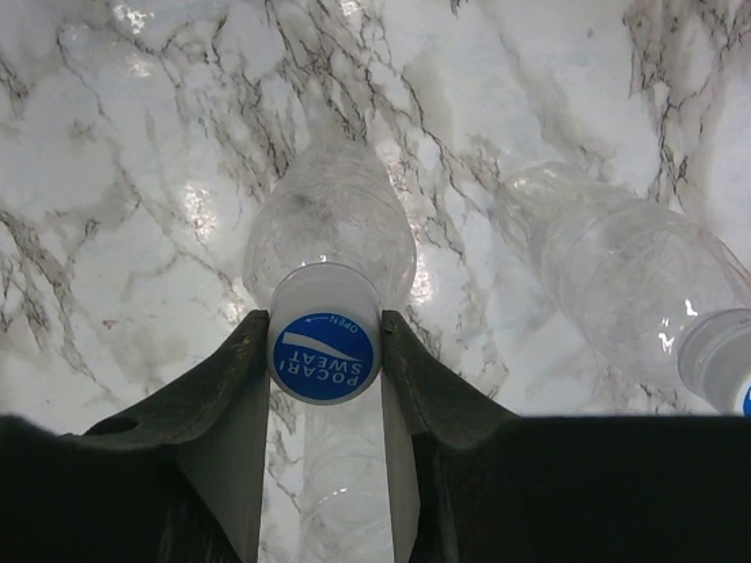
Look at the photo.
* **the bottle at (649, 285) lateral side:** right
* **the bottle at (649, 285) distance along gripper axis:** 29 millimetres
